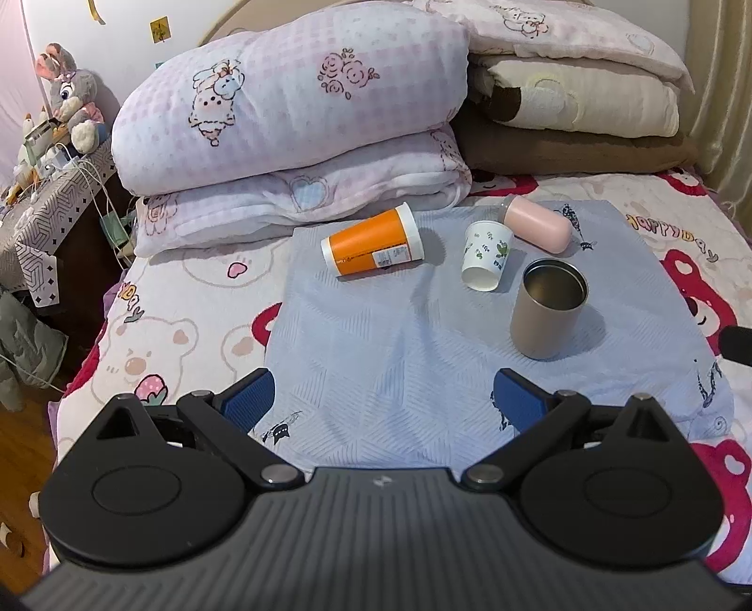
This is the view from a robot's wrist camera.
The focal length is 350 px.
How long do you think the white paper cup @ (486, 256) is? 9.9 cm
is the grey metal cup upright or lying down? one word upright
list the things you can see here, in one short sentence there's an orange cup, a white patterned cup, a pink cup, a grey metal cup, a blue-grey cloth, some quilts, a patterned bed cover, a stuffed bunny and a two-jaw gripper.
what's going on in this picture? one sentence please a gripper with blue pads is held over a bed where four cups sit on a blue-grey cloth, with bulky quilts piled up behind them.
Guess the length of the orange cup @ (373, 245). 13.3 cm
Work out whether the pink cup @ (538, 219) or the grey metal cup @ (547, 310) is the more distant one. The pink cup
